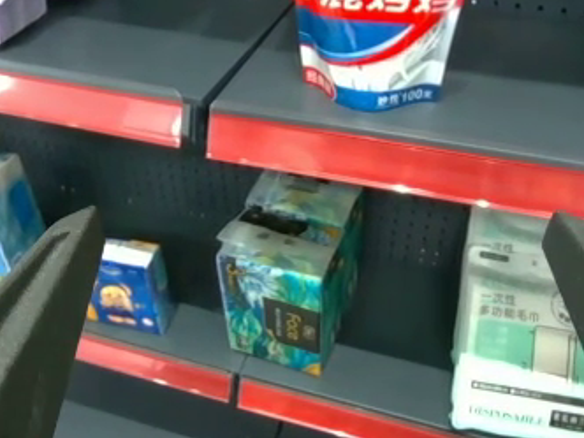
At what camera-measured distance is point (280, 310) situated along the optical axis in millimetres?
675

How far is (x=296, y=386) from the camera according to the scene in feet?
2.361

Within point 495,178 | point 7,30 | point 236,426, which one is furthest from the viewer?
point 236,426

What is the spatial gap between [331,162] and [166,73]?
7.02 inches

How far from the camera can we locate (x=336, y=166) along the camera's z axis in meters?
0.478

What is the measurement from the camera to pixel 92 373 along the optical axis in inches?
42.78

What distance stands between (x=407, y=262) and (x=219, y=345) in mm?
304

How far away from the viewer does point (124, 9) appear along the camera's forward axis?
64.9cm

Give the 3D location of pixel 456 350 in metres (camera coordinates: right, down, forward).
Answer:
(0.205, 0.166, 0.715)

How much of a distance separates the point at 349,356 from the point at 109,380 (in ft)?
1.777

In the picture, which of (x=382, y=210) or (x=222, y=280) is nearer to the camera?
(x=222, y=280)

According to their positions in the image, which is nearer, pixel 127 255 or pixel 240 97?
pixel 240 97

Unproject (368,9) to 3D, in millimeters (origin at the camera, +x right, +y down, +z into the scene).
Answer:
(59, -162, 459)

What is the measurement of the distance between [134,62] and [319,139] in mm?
200

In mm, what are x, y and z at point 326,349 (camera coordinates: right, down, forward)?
(44, 167, 730)

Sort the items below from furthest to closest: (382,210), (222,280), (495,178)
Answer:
1. (382,210)
2. (222,280)
3. (495,178)

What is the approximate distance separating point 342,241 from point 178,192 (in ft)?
1.034

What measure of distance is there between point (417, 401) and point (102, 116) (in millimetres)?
496

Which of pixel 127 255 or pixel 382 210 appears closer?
pixel 127 255

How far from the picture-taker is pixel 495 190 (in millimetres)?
454

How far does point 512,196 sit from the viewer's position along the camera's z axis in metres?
0.452

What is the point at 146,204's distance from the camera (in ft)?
2.983

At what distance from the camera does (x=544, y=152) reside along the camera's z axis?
0.446 meters
